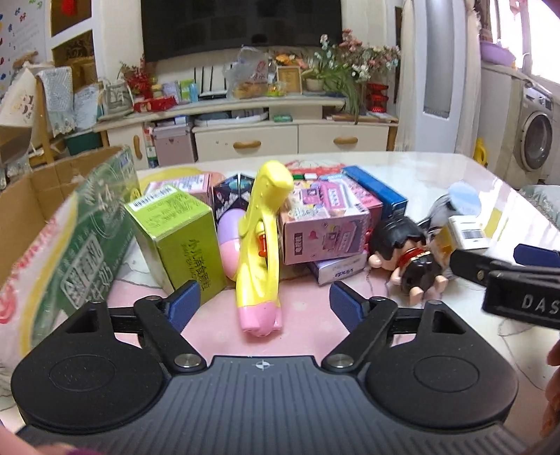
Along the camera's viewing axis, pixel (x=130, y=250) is 27.4 centimeters out.
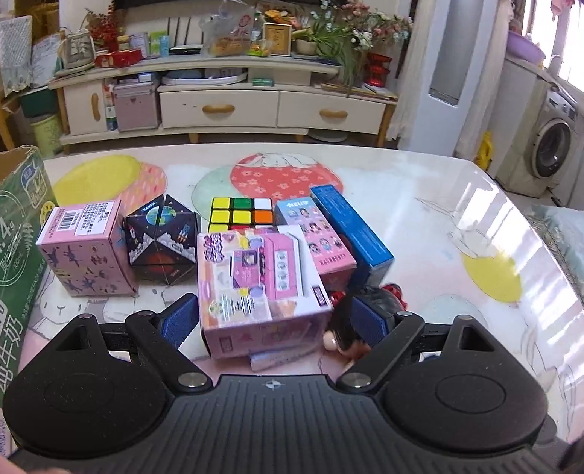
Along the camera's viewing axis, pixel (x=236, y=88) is 111.1 centimeters out.
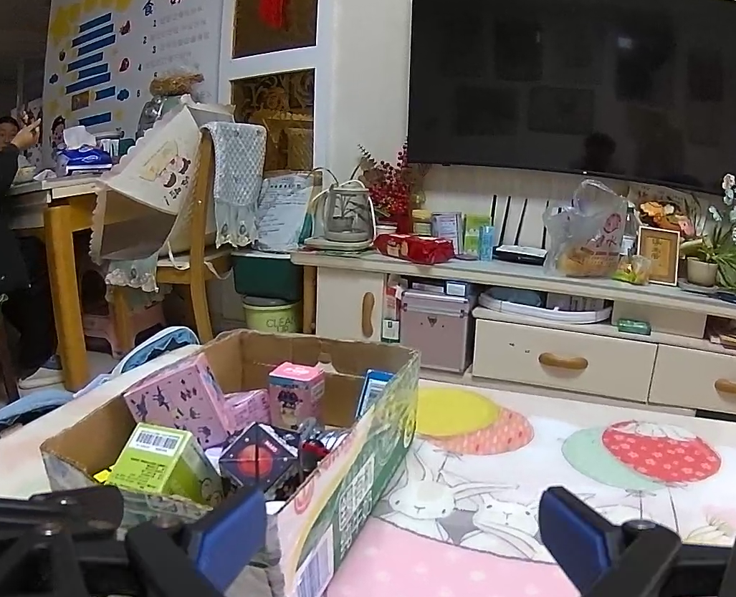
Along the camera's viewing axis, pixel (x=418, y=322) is 154.0 centimeters out.
